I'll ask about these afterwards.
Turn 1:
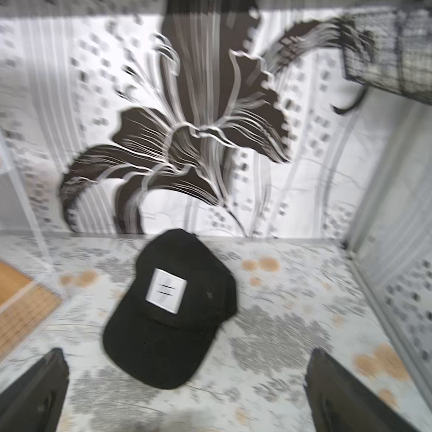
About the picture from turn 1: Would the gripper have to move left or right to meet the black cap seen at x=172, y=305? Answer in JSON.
{"answer": "left"}
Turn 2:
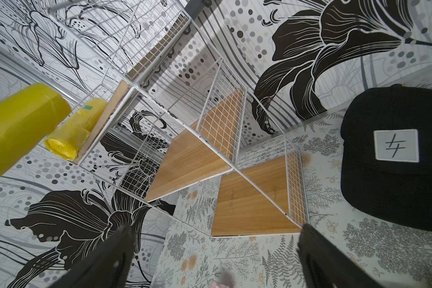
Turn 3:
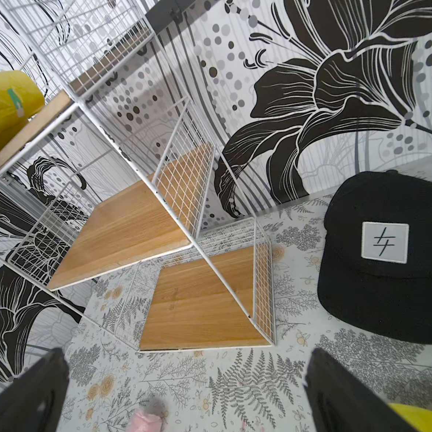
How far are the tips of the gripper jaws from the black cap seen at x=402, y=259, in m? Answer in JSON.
{"answer_m": 0.357}
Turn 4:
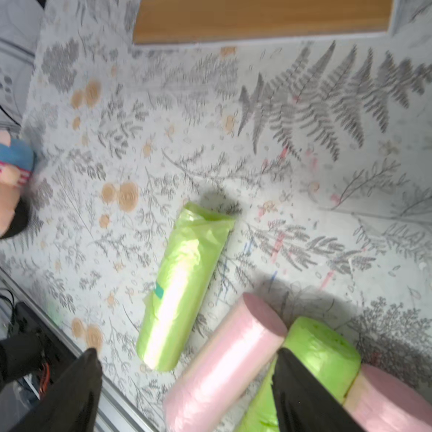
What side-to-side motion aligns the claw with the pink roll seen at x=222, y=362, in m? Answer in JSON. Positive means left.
{"left_m": -0.030}
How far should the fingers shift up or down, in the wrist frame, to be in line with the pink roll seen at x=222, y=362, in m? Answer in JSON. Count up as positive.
{"up_m": -0.110}
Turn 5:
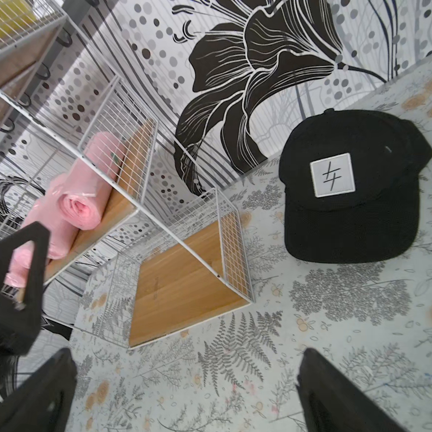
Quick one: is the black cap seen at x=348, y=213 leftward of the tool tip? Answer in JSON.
{"answer": false}
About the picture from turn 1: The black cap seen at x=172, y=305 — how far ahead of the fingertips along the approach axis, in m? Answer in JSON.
{"answer_m": 0.211}
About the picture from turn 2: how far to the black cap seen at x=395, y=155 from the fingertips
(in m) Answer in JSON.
{"answer_m": 0.341}
